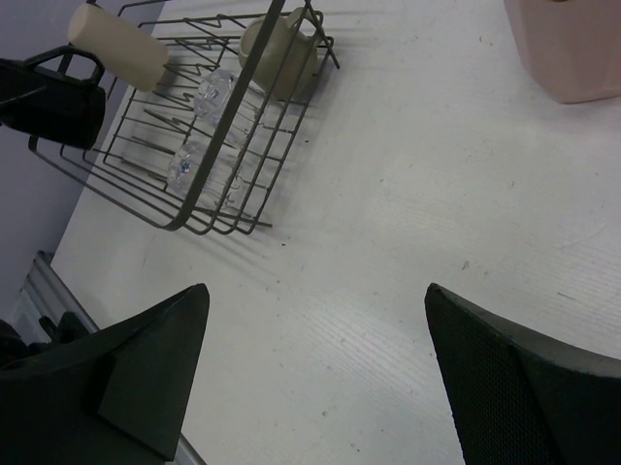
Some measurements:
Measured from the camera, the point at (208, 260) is 42.7 cm away.
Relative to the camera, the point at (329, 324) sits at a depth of 32.2 cm.
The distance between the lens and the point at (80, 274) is 58.8 cm.
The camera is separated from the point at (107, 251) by 55.6 cm.
